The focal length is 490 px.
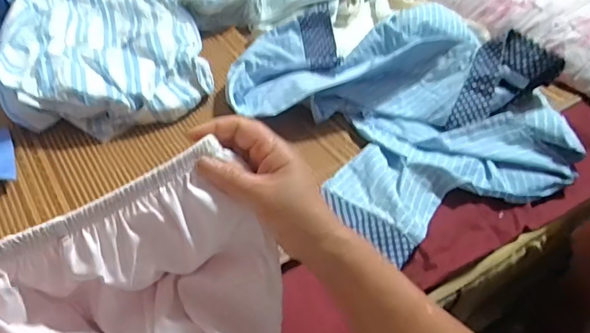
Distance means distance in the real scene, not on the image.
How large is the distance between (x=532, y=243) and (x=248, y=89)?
40.1 centimetres

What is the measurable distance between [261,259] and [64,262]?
159 millimetres

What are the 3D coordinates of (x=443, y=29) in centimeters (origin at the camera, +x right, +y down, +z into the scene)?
(21.4, -19.9, 73.3)

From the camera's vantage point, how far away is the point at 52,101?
571 mm

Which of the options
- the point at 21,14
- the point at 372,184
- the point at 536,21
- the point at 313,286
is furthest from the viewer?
the point at 536,21

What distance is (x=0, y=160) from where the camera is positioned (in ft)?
1.827

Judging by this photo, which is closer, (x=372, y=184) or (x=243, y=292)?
(x=243, y=292)

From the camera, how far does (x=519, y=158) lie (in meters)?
0.628

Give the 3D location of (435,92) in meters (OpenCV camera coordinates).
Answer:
(0.185, -0.099, 0.671)

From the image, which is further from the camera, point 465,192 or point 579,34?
point 579,34

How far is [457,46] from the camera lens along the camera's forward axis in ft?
2.223

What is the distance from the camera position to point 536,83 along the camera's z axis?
25.14 inches

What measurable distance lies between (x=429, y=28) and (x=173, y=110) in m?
0.386

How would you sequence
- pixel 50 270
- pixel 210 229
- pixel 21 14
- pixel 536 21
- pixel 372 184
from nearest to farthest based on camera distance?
1. pixel 50 270
2. pixel 210 229
3. pixel 372 184
4. pixel 21 14
5. pixel 536 21

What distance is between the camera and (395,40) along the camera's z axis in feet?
2.300

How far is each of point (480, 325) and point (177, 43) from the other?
56.6 cm

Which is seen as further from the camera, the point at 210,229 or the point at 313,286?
the point at 313,286

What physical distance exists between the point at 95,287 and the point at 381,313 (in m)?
0.236

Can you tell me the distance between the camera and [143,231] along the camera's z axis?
381 mm

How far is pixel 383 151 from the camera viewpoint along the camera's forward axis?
630mm

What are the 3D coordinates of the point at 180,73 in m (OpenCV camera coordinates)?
(-0.156, -0.126, 0.649)

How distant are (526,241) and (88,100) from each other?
0.547m

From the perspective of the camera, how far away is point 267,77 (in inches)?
27.28
